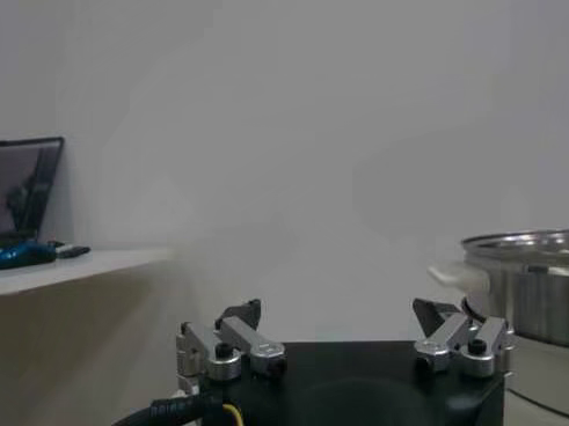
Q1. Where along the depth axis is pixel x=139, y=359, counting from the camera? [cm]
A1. Approx. 78.4 cm

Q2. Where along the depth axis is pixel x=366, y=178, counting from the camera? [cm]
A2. Approx. 67.7 cm

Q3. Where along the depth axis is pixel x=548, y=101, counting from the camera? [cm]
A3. Approx. 60.9 cm

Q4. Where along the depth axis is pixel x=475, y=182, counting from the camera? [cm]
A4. Approx. 63.8 cm

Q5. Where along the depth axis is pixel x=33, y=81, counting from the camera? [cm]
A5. Approx. 81.0 cm

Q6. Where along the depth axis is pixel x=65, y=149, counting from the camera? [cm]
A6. Approx. 79.9 cm

